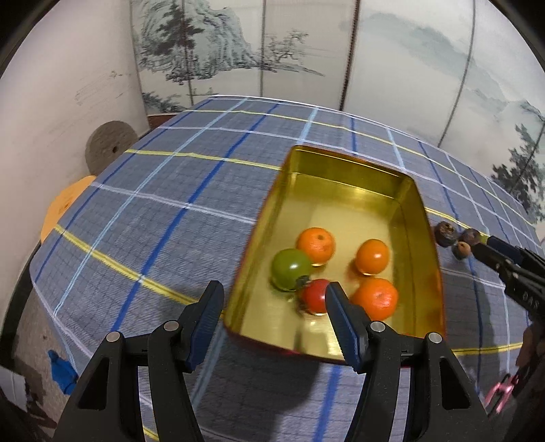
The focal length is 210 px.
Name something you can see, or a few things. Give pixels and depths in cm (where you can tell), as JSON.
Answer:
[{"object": "brown fruits", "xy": [445, 233], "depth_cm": 21.6}, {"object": "red tomato", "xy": [313, 299], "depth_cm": 15.7}, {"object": "orange stool", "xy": [65, 204]}, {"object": "stone disc", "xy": [107, 145], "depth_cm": 102.3}, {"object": "green tomato", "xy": [290, 269], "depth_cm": 16.7}, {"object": "gold tin tray", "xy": [344, 163], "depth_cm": 25.8}]

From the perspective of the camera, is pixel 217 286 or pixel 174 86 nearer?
pixel 217 286

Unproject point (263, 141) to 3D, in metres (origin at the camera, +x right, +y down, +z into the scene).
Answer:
(-0.017, -0.159, 0.353)

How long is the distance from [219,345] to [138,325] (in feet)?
0.269

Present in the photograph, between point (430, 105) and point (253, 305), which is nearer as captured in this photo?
point (253, 305)

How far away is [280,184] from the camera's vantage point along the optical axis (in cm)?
23.4

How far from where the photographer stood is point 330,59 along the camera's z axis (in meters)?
0.631

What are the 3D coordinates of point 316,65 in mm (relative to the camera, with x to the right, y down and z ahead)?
(191, -722, 689)

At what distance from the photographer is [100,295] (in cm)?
16.4

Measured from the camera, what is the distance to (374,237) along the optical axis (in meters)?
0.229

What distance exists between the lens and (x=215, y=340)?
0.509 ft

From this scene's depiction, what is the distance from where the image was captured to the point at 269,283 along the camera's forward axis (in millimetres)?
191

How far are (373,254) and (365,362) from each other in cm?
13.6

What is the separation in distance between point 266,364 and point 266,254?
10.7cm

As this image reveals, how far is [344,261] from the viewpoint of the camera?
0.208m

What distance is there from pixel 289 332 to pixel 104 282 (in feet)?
0.675

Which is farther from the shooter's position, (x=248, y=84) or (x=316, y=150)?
(x=248, y=84)

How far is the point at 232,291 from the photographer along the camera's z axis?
13.5 cm
